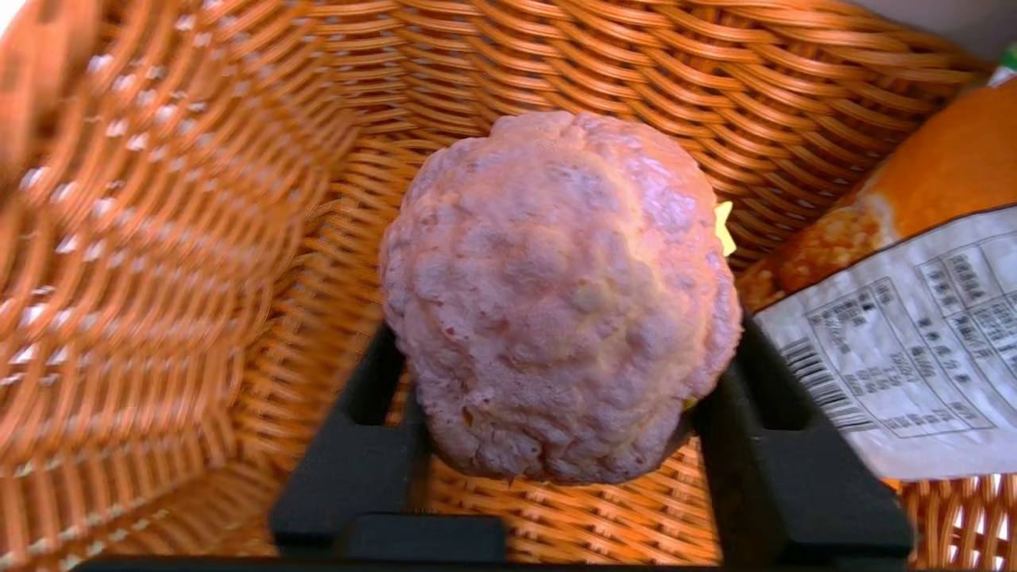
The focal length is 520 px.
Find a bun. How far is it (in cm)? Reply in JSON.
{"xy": [557, 295], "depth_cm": 7.8}
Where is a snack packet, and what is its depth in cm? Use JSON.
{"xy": [906, 341], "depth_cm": 10.4}
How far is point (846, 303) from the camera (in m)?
0.11
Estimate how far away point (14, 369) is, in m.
0.10
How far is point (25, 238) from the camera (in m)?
0.10
